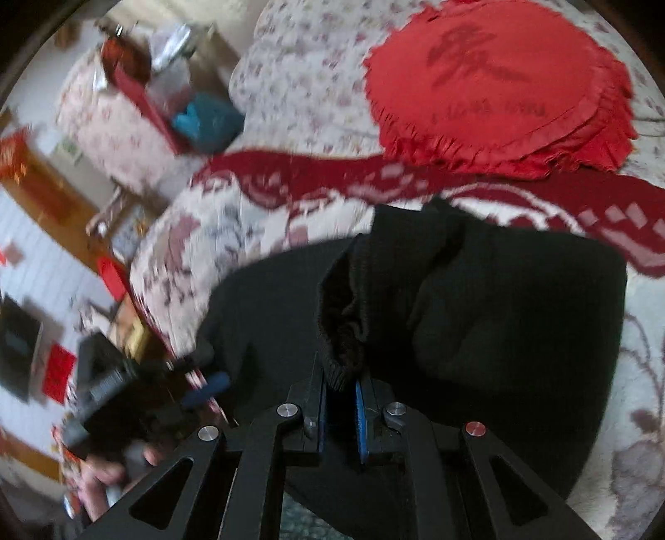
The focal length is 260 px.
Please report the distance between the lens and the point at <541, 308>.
0.089 m
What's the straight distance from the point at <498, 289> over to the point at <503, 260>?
0.015 m
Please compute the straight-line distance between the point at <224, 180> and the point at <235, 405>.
0.434 m
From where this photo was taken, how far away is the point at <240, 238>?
0.419 m
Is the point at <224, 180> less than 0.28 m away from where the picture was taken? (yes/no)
No
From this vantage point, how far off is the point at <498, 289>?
0.099 m
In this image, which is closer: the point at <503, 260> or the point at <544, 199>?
The point at <503, 260>
